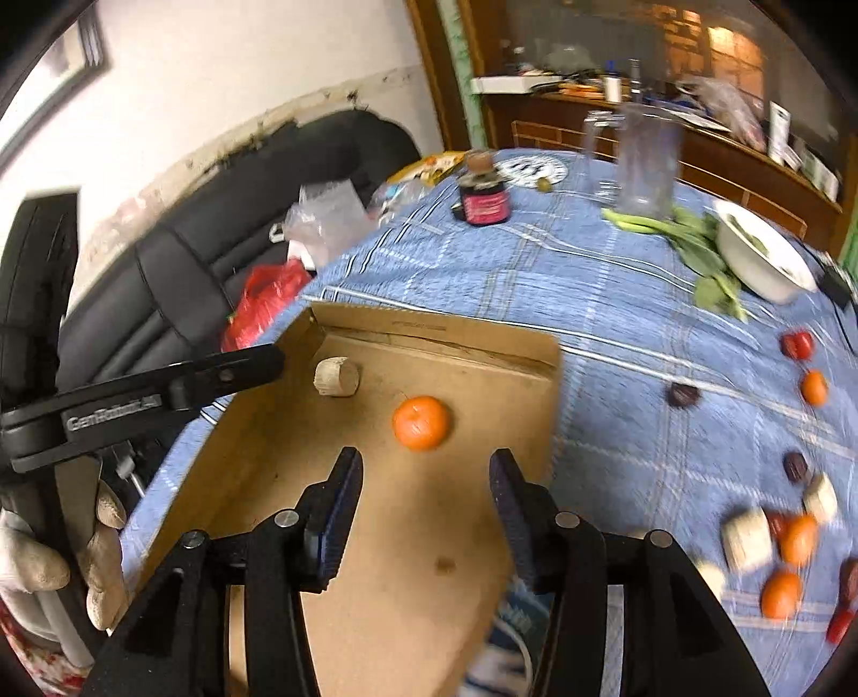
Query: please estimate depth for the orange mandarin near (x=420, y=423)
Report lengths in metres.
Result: It's roughly 0.186 metres from the lens.
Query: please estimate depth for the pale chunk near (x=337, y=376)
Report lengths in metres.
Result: It's roughly 0.220 metres from the lens.
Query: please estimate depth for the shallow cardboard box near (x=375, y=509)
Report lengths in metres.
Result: It's roughly 0.182 metres from the lens.
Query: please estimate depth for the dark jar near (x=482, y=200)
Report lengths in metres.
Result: It's roughly 0.325 metres from the lens.
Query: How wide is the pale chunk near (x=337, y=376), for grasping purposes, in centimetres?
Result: Looks like 3.4 centimetres.
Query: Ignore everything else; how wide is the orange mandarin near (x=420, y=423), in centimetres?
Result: Just about 3.6 centimetres.
